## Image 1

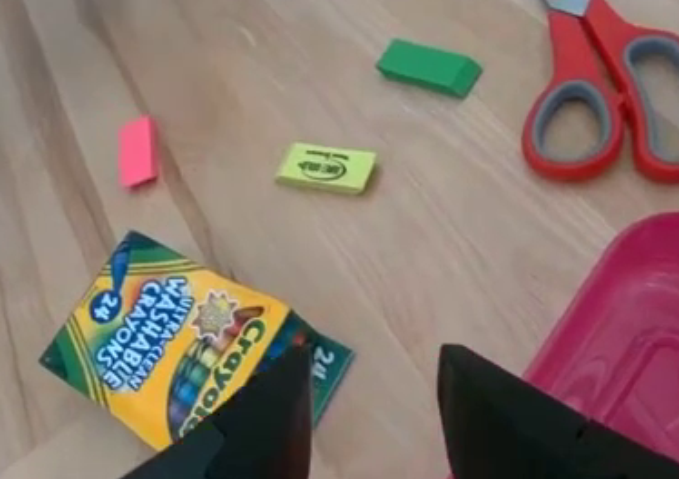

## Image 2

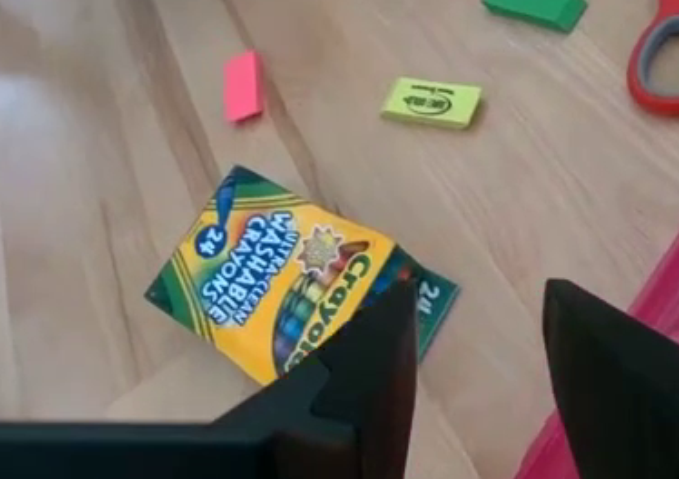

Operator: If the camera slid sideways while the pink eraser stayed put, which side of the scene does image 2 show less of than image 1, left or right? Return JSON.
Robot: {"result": "right"}
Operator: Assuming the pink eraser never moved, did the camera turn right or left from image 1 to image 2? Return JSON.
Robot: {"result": "left"}
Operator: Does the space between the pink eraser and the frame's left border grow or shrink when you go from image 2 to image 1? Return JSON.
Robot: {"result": "shrink"}
